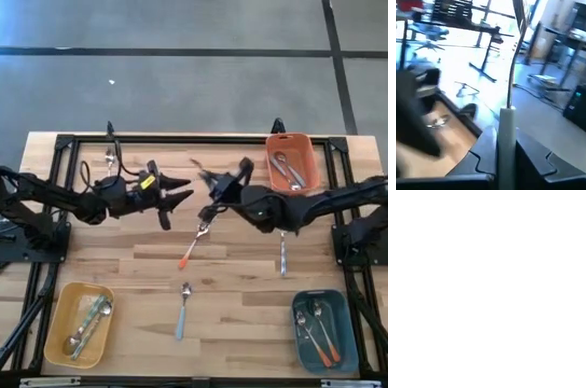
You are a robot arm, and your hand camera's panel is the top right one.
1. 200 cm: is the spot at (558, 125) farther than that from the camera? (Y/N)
Y
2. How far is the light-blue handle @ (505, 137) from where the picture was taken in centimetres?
9 cm
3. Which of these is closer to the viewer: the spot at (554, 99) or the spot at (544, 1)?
The spot at (554, 99)
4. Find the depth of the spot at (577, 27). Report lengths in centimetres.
315 cm
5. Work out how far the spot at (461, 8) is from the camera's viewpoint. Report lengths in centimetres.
222 cm
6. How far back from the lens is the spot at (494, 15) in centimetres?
448 cm
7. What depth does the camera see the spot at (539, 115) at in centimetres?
274 cm
